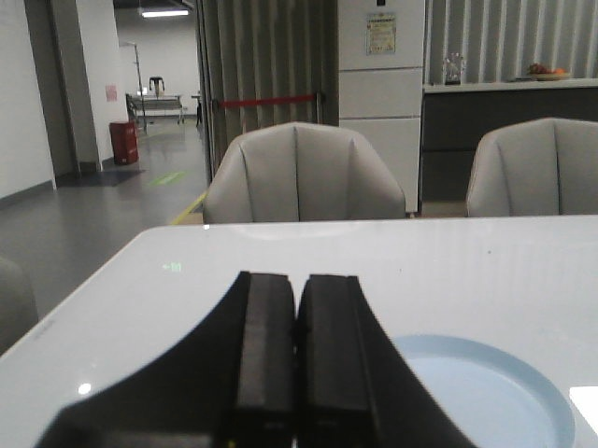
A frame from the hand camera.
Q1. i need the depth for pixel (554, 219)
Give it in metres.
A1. 0.890

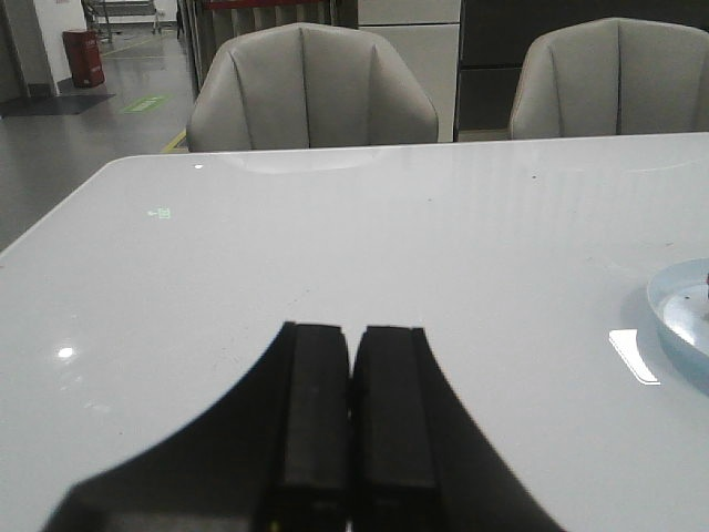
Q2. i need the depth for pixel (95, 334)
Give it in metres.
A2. 0.440

